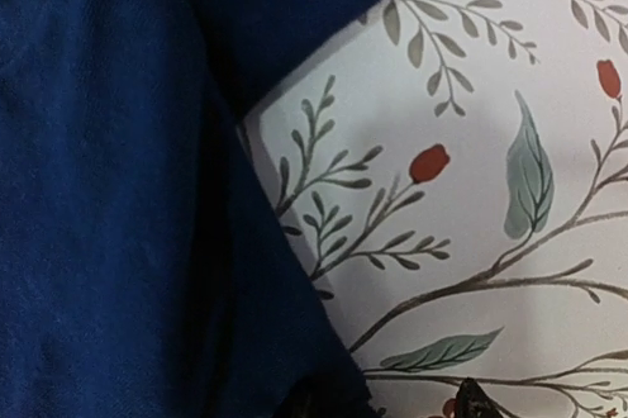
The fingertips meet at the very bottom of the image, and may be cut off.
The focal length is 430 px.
> Move the jaws to point at the navy cloth located at (150, 319): how far each way?
Left 4.9 centimetres, then up 2.7 centimetres.
> what depth is the navy cloth located at (150, 319) at
~7.8 centimetres.
